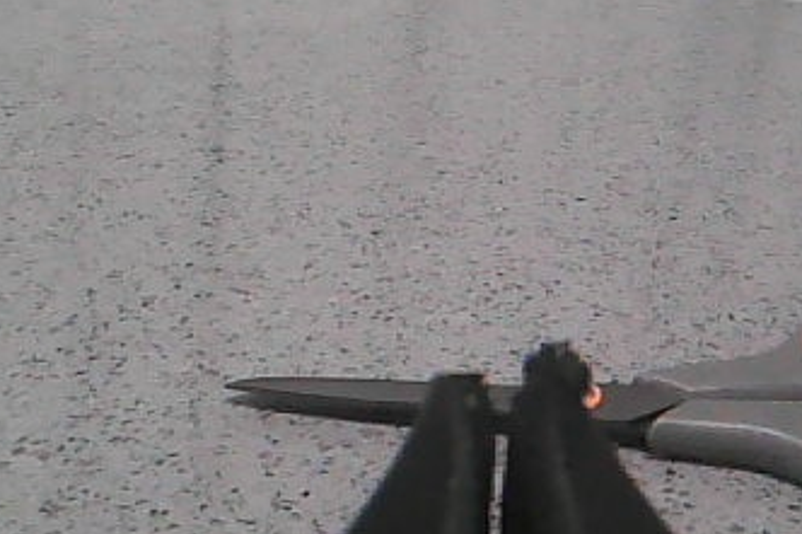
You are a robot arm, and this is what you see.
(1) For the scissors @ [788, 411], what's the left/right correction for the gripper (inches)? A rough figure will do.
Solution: right: 3in
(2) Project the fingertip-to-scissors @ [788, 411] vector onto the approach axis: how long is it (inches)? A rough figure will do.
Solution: about 5in
